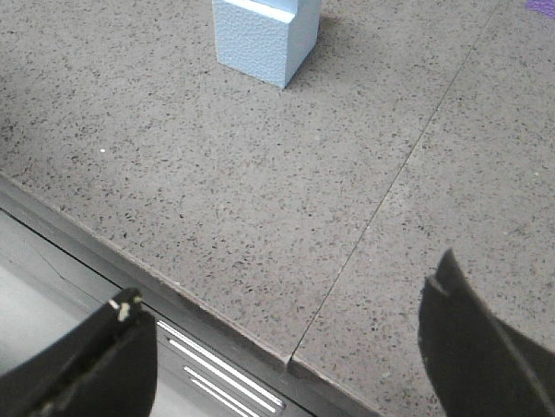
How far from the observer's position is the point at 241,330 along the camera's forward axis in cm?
25.4

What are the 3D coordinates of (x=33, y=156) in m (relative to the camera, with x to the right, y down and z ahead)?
(-0.162, -0.035, 0.302)

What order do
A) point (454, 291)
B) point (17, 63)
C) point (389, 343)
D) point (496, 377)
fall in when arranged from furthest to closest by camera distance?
1. point (17, 63)
2. point (389, 343)
3. point (454, 291)
4. point (496, 377)

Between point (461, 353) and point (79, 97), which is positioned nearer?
point (461, 353)

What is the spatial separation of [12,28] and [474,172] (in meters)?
0.372

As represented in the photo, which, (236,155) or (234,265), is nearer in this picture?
(234,265)

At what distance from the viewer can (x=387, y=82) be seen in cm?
35.6

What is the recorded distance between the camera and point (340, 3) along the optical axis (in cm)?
40.4

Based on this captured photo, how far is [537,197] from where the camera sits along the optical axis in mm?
309

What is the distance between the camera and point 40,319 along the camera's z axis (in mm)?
1106

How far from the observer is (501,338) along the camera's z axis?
0.277 ft

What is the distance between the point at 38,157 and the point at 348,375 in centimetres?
23.8

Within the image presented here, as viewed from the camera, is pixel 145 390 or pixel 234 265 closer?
pixel 145 390

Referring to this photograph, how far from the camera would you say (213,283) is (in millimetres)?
265

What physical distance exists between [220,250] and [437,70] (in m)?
0.232

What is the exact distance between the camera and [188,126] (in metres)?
0.322

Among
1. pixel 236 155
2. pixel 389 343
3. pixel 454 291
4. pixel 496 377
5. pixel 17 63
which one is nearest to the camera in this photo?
pixel 496 377

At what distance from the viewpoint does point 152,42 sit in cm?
36.3

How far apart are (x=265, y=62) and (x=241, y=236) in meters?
0.136

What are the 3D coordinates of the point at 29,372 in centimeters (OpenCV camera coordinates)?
(-4.2, 2.7, 7.8)

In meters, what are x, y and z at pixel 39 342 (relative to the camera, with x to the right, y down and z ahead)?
(-0.558, 0.313, 1.080)

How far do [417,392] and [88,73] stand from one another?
0.310 m

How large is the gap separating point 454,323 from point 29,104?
32.8cm
